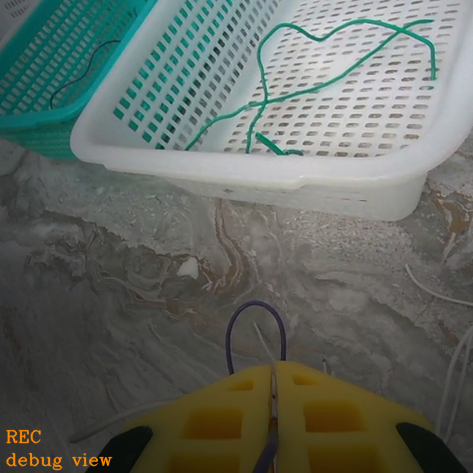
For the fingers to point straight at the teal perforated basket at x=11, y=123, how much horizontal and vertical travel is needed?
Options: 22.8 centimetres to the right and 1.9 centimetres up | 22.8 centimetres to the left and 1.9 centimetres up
22.8 centimetres to the left and 1.9 centimetres up
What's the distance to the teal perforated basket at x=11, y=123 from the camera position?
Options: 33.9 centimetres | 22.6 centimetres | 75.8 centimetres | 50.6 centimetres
33.9 centimetres
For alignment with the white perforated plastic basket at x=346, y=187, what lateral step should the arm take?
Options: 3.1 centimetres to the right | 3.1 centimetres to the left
3.1 centimetres to the right
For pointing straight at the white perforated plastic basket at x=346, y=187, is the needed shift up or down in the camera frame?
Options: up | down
up
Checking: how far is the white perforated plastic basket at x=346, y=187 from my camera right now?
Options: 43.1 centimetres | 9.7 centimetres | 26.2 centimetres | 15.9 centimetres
15.9 centimetres
